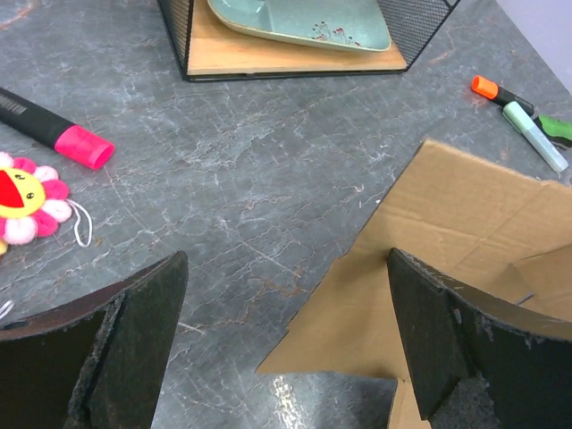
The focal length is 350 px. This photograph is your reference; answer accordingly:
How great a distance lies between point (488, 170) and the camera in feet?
0.42

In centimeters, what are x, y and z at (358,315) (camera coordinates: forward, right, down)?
(19.2, 3.7, 5.5)

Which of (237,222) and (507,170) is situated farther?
(237,222)

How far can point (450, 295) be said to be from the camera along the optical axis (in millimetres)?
95

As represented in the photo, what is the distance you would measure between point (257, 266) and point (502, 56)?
1.883ft

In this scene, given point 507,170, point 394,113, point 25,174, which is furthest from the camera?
point 394,113

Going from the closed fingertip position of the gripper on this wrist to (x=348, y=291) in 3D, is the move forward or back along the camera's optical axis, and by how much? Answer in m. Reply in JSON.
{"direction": "forward", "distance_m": 0.026}

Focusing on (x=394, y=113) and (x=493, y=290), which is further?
(x=394, y=113)

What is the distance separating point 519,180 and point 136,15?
0.39 m

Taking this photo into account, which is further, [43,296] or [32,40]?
[32,40]

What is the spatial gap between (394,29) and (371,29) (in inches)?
2.09

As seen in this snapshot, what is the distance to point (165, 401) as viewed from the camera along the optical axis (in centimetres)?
22.7

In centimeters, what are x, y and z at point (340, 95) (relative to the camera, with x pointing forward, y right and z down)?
(40.9, 5.7, -14.1)

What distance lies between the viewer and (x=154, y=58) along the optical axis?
0.35 metres

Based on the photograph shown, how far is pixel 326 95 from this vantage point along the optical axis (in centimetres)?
40.2

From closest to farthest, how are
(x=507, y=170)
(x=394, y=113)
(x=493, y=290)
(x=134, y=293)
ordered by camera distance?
(x=134, y=293)
(x=507, y=170)
(x=493, y=290)
(x=394, y=113)

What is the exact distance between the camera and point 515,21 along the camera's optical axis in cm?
67.9

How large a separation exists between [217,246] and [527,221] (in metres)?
0.21

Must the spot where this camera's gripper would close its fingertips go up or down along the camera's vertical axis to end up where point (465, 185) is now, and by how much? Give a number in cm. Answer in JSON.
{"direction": "up", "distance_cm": 3.0}

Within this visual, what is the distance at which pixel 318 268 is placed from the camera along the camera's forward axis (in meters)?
0.30

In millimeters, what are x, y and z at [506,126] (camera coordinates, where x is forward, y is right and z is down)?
(493, 306, -127)

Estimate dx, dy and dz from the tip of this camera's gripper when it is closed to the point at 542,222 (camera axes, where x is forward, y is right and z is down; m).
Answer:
(0.000, 0.110, -0.016)

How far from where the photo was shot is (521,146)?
48.4 centimetres

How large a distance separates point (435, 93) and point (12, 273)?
1.633ft

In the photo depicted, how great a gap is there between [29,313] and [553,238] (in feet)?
0.98

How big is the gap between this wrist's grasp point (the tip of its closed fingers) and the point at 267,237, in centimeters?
15.3

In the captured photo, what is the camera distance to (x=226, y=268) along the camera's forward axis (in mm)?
278
